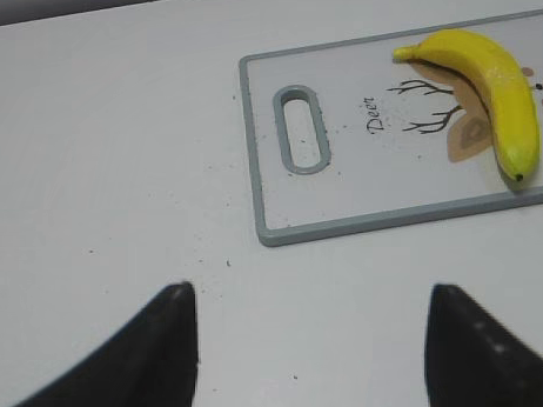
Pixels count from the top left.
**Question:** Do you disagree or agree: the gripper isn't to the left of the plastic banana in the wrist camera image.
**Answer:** disagree

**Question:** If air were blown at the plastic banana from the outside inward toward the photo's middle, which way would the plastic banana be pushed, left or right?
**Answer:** left

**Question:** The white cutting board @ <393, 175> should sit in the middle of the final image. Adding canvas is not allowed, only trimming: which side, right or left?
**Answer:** left

